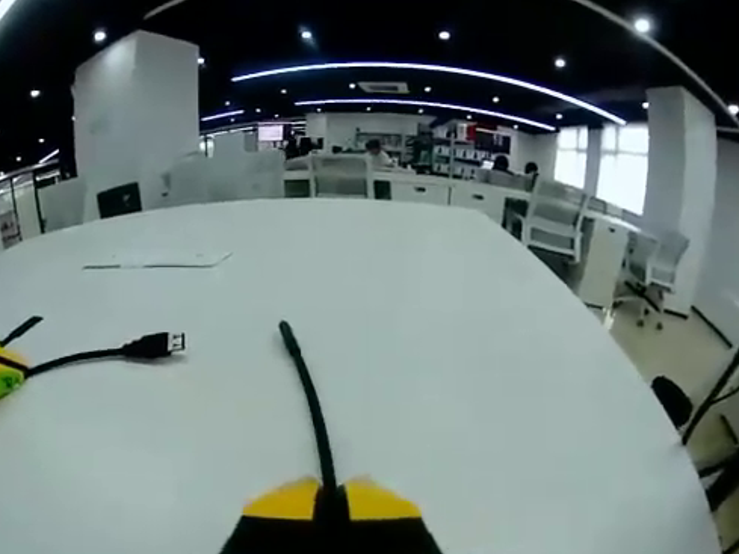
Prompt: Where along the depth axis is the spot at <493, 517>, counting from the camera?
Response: 3.9 in

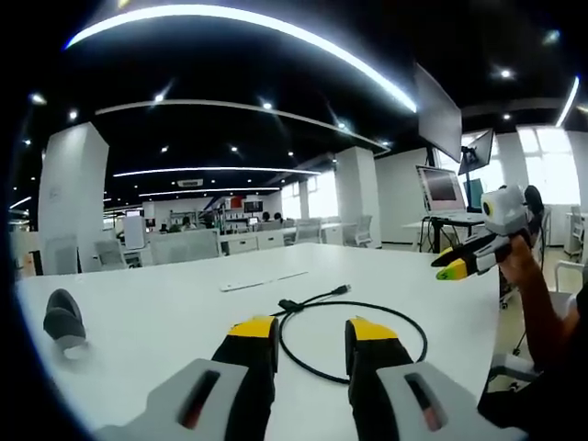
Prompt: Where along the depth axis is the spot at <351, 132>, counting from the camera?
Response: 161.6 in

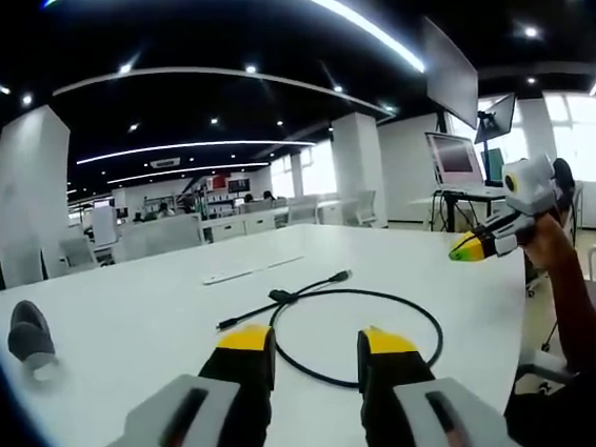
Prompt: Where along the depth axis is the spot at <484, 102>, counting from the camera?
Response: 119.5 in

